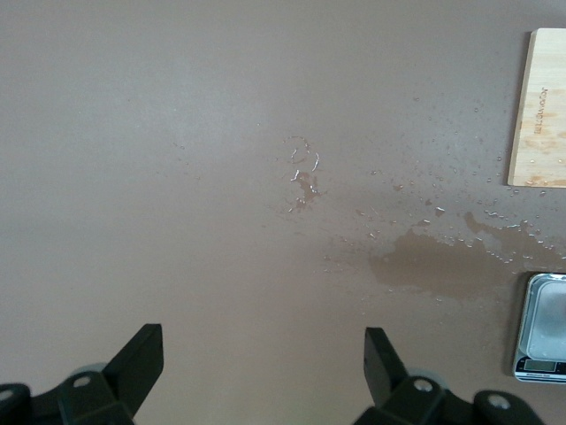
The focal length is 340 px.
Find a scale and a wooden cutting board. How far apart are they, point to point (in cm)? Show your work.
Scale: at (541, 345), depth ~ 57.9 cm
Wooden cutting board: at (539, 143), depth ~ 54.4 cm
Difference in the image plane ~ 33.8 cm
Depth difference = 57.9 - 54.4 = 3.5 cm
Total distance = sqrt(difference in the image plane**2 + depth difference**2) = sqrt(33.8**2 + 3.5**2) = 34.0 cm
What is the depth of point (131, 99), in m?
0.561
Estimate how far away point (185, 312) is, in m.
0.626
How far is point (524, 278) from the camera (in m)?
0.598
